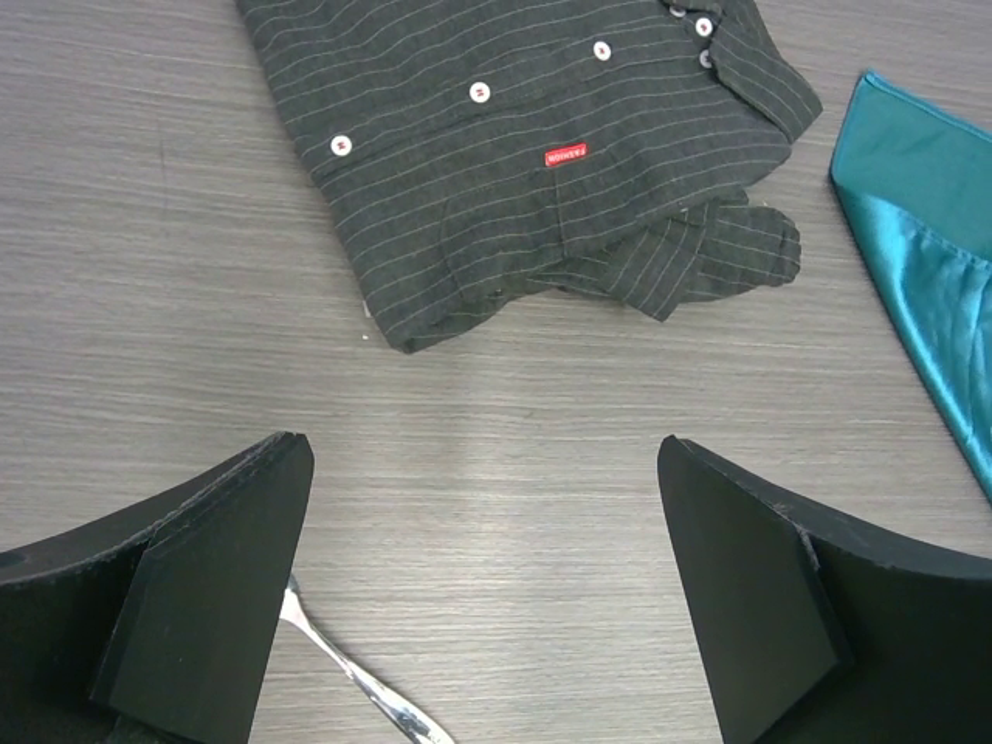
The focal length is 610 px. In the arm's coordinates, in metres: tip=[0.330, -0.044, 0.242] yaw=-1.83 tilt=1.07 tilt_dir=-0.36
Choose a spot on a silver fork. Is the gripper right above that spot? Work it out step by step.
Silver fork: pixel (405, 716)
Going straight down, the gripper lands at: (423, 474)
Error right in the image ~ -0.008 m
Error up in the image ~ -0.137 m
Image right, in the arm's axes = (cos(yaw), sin(yaw)) = (cos(-1.83), sin(-1.83)) = (-0.256, -0.967)
Image up, in the arm's axes = (-sin(yaw), cos(yaw)) = (0.967, -0.256)
Move = error right * image right + error up * image up = -0.008 * (-0.256, -0.967) + (-0.137) * (0.967, -0.256) = (-0.130, 0.043) m
Goal = tip + move = (0.330, -0.044) + (-0.130, 0.043) = (0.200, -0.001) m
Distance to move = sqrt((-0.130)**2 + 0.043**2) = 0.137 m
Lined up (within 0.02 m)? 0.137 >= 0.02, so no
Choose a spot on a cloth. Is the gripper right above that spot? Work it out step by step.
Cloth: pixel (428, 112)
Going straight down, the gripper lands at: (423, 474)
Error right in the image ~ -0.004 m
Error up in the image ~ 0.204 m
Image right, in the arm's axes = (cos(yaw), sin(yaw)) = (cos(-1.83), sin(-1.83)) = (-0.256, -0.967)
Image up, in the arm's axes = (-sin(yaw), cos(yaw)) = (0.967, -0.256)
Move = error right * image right + error up * image up = -0.004 * (-0.256, -0.967) + 0.204 * (0.967, -0.256) = (0.198, -0.048) m
Goal = tip + move = (0.330, -0.044) + (0.198, -0.048) = (0.528, -0.092) m
Distance to move = sqrt(0.198**2 + (-0.048)**2) = 0.204 m
Lined up (within 0.02 m)? 0.204 >= 0.02, so no
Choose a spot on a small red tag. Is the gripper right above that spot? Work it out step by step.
Small red tag: pixel (569, 154)
Going straight down, the gripper lands at: (423, 474)
Error right in the image ~ 0.075 m
Error up in the image ~ 0.177 m
Image right, in the arm's axes = (cos(yaw), sin(yaw)) = (cos(-1.83), sin(-1.83)) = (-0.256, -0.967)
Image up, in the arm's axes = (-sin(yaw), cos(yaw)) = (0.967, -0.256)
Move = error right * image right + error up * image up = 0.075 * (-0.256, -0.967) + 0.177 * (0.967, -0.256) = (0.152, -0.118) m
Goal = tip + move = (0.330, -0.044) + (0.152, -0.118) = (0.482, -0.162) m
Distance to move = sqrt(0.152**2 + (-0.118)**2) = 0.192 m
Lined up (within 0.02 m)? 0.192 >= 0.02, so no
